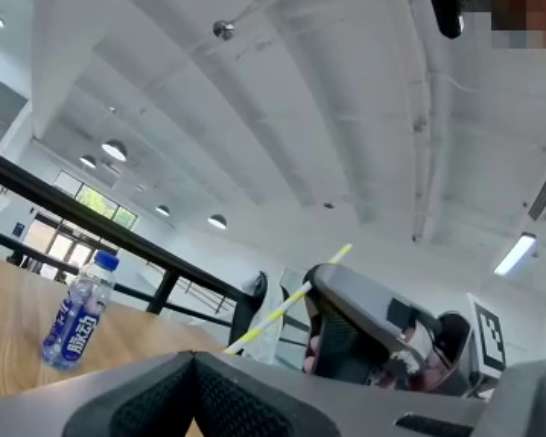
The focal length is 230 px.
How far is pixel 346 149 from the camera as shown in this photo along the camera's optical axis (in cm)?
414.7

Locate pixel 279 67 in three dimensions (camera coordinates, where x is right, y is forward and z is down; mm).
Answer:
(196, 3083, -2100)

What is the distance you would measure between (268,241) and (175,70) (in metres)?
5.113

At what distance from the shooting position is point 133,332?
53.4 centimetres

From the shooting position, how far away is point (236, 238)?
7.196 meters

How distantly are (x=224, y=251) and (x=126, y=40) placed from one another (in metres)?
5.884

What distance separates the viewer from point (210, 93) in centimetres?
375.2

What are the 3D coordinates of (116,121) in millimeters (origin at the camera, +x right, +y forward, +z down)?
(-3672, 4645, -2594)

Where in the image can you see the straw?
(288,302)

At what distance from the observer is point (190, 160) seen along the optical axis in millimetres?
5823

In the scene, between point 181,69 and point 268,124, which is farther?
point 268,124

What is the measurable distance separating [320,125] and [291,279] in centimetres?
479.0

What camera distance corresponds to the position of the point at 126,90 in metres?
3.853

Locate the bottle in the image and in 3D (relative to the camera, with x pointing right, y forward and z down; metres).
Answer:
[78,311], at (-0.276, 0.236, 0.136)

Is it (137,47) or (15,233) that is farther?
(15,233)

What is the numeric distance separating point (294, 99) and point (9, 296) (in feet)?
12.925

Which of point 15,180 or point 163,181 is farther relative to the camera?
point 163,181

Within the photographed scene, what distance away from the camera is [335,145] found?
12.910 feet

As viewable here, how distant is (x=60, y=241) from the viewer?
200.52 inches
